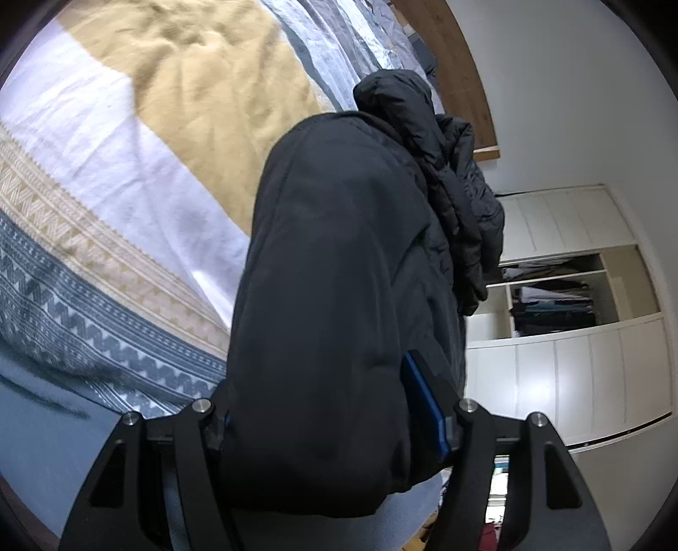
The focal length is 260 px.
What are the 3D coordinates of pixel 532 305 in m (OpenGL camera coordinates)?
(1.443, -0.151, -1.519)

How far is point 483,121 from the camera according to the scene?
1.496 meters

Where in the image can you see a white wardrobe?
(572,276)

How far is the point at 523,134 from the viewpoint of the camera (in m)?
1.478

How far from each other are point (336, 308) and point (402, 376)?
44 millimetres

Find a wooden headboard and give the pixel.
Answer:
(458, 64)

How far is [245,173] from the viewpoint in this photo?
12.3cm

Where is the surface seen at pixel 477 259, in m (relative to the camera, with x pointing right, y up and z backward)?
(0.180, 0.033, -0.296)

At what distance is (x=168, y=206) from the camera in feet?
0.293

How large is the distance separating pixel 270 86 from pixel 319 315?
16.6 centimetres

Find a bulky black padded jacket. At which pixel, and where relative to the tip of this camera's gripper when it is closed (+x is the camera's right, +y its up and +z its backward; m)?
(339,276), offset (0.002, 0.038, 0.035)

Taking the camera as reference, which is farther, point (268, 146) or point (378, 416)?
point (268, 146)

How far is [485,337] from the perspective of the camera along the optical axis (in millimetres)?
1964

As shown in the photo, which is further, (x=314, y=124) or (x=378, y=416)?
(x=314, y=124)

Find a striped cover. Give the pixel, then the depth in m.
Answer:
(127, 170), 0.070 m

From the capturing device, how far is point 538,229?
1721 mm

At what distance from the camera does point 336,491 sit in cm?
6.4

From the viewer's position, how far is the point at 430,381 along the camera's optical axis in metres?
0.088

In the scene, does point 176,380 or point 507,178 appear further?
point 507,178

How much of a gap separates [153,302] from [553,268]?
236.8 cm

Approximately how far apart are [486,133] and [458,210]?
6.726 ft
